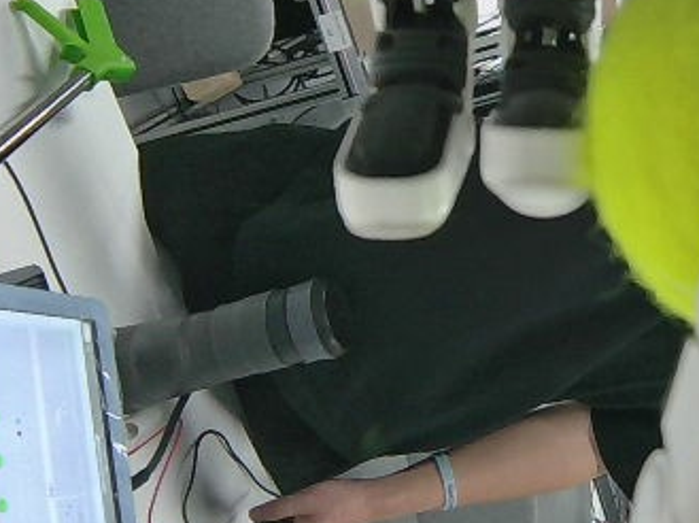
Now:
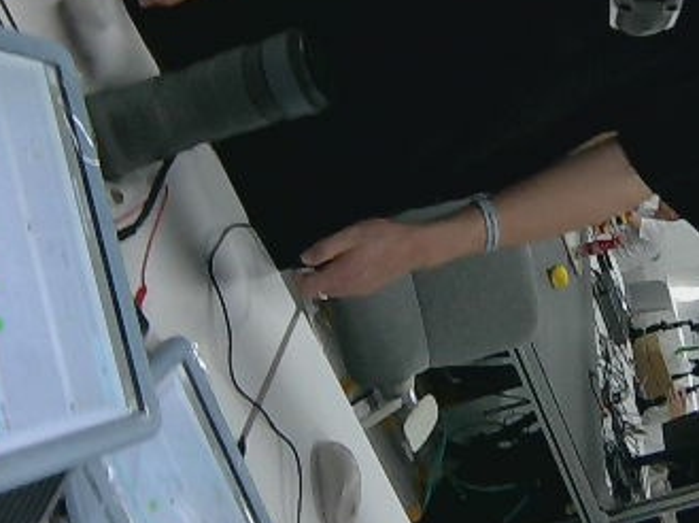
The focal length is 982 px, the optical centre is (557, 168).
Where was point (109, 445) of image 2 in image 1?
out of view
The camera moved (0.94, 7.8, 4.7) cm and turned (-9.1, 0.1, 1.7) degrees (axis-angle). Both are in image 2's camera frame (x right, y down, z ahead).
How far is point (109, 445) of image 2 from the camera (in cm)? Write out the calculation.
Match in image 1: out of view, so can't triangulate
Depth ~ 61.5 cm
